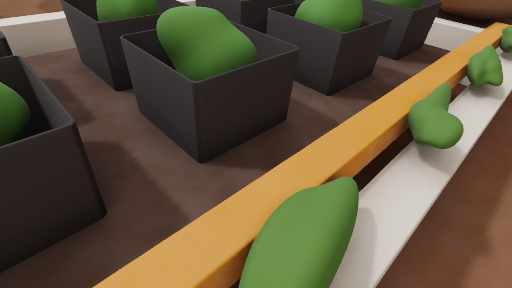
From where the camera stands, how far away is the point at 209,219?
17.9 centimetres

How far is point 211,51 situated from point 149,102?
10.8 cm

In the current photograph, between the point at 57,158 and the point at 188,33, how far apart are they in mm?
186

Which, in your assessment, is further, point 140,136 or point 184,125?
point 140,136

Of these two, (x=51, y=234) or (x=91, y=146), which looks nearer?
(x=51, y=234)

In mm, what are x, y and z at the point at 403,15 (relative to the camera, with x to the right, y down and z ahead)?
(299, -261, 584)

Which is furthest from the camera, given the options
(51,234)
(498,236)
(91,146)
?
(498,236)

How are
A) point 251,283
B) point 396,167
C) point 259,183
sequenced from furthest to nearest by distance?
point 396,167 → point 259,183 → point 251,283

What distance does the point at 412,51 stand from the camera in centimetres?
67.9

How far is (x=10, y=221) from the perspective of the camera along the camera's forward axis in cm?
20.8

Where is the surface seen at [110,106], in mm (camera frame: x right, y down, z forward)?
(-211, -54, 418)

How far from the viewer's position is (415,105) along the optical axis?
301 millimetres

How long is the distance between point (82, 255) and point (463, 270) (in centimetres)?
40.8

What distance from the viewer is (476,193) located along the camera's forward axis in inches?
17.53

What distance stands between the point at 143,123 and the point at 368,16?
44.1 cm

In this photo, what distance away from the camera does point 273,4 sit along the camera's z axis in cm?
59.1

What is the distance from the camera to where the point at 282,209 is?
179 millimetres

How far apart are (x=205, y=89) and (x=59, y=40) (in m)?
0.503

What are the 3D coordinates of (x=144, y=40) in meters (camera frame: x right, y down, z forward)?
(-0.144, -0.134, 0.373)

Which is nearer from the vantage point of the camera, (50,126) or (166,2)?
(50,126)

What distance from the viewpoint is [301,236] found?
0.520ft

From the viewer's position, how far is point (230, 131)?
1.112ft

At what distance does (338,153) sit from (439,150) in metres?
0.147
